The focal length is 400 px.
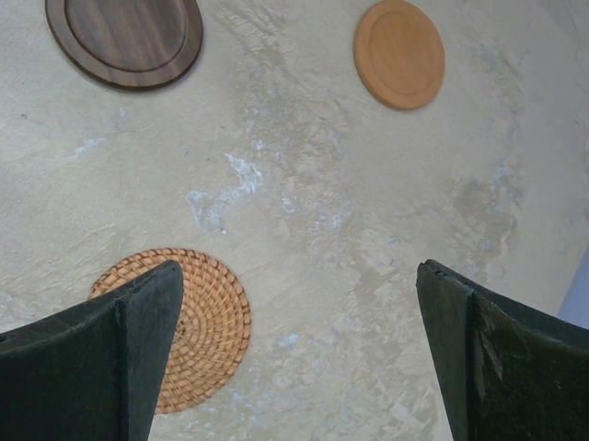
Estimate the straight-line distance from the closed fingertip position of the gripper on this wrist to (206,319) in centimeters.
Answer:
14.0

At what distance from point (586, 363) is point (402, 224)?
27.9cm

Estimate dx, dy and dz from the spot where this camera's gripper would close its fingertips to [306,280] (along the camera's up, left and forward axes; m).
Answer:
(-0.028, -0.007, 0.150)

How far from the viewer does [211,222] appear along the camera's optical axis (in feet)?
0.90

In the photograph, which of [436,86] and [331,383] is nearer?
[331,383]

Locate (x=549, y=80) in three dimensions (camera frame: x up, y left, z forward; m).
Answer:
(0.146, -0.266, 0.409)

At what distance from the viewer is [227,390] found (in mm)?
276

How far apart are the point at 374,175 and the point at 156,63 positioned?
7.00 inches

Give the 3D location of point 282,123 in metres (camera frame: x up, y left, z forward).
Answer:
(0.071, 0.008, 0.295)

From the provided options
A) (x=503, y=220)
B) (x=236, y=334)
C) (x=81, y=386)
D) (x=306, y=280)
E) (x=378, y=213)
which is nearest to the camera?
(x=81, y=386)

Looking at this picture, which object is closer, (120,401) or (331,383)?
(120,401)

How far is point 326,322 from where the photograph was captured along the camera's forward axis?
0.30 m

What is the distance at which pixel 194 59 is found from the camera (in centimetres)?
26.7

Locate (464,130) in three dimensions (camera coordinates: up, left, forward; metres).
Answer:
(0.082, -0.155, 0.362)

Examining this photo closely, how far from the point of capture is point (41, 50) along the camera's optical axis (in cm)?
23.8

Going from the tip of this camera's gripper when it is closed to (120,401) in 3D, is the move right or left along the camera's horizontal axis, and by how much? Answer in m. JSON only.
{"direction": "left", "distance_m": 0.045}

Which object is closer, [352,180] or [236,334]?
[236,334]

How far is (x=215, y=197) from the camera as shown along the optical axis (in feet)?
0.90

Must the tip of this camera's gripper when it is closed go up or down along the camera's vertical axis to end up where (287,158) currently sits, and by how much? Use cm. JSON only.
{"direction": "up", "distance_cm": 6.3}

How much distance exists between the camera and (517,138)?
1.274 feet

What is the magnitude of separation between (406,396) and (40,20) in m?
0.37

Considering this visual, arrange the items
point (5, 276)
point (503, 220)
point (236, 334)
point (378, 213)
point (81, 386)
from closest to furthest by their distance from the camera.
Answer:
point (81, 386) → point (5, 276) → point (236, 334) → point (378, 213) → point (503, 220)

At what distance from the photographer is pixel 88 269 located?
245 millimetres

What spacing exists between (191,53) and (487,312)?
245 mm

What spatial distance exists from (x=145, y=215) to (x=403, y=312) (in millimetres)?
217

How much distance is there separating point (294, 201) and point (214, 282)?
0.08m

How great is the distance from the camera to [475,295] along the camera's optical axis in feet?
0.34
